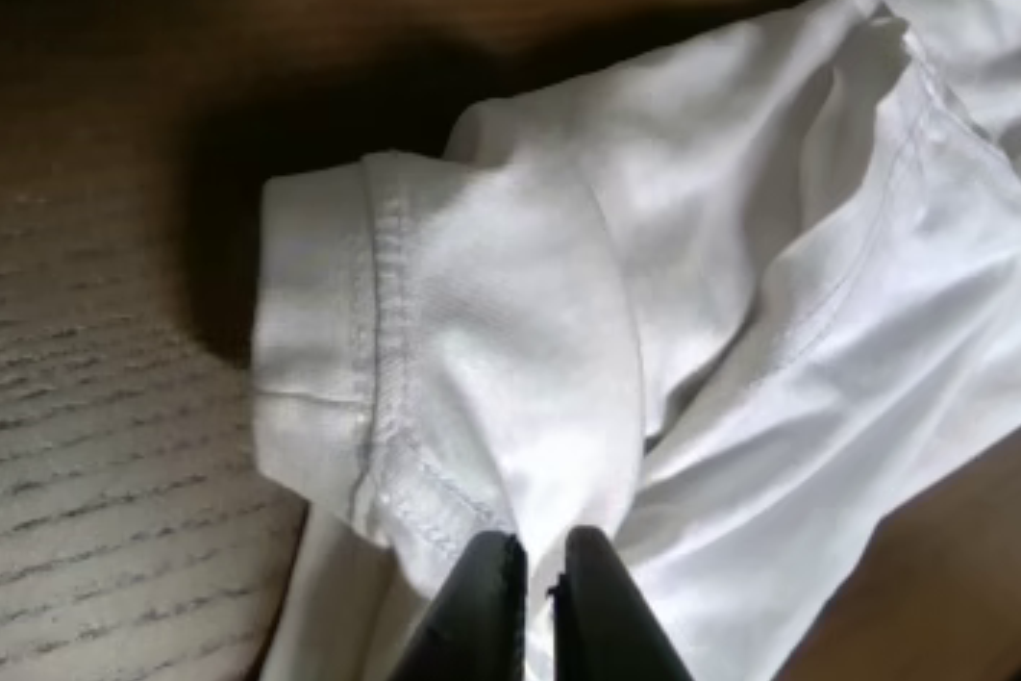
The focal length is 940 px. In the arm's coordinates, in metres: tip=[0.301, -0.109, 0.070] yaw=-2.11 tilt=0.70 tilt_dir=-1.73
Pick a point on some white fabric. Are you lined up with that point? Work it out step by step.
White fabric: at (759, 261)
Going straight down, the gripper lands at: (313, 429)
Error right in the picture ≈ 0.103 m
Error up in the picture ≈ 0.009 m
Picture right, in the arm's axes = (cos(yaw), sin(yaw)) = (cos(-2.11), sin(-2.11)) = (-0.513, -0.858)
Picture up, in the arm's axes = (-sin(yaw), cos(yaw)) = (0.858, -0.513)
Move = error right × picture right + error up × picture up = 0.103 × (-0.513, -0.858) + 0.009 × (0.858, -0.513) = (-0.045, -0.093) m
Target = tip + move = (0.301, -0.109) + (-0.045, -0.093) = (0.256, -0.202) m
Length of the move = √((-0.045)² + (-0.093)²) = 0.103 m
Lined up (within 0.02 m)? 0.103 ≥ 0.02, so no
